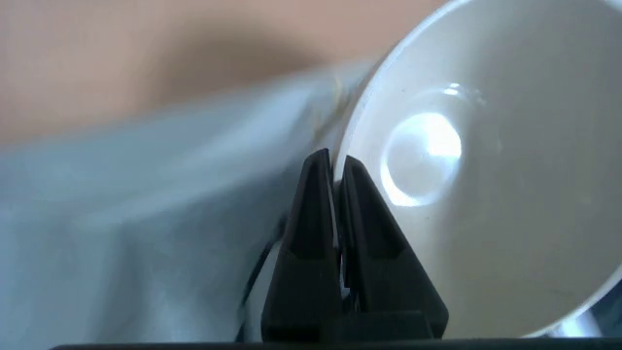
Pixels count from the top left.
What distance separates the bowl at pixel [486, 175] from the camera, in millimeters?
About 180 millimeters
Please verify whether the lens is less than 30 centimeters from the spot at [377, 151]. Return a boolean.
True
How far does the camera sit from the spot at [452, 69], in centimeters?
About 15.3 centimeters
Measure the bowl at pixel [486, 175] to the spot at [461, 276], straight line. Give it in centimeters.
About 5.9 centimeters
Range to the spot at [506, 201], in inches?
About 7.0 inches
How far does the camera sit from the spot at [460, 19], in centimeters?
About 12.6 centimeters
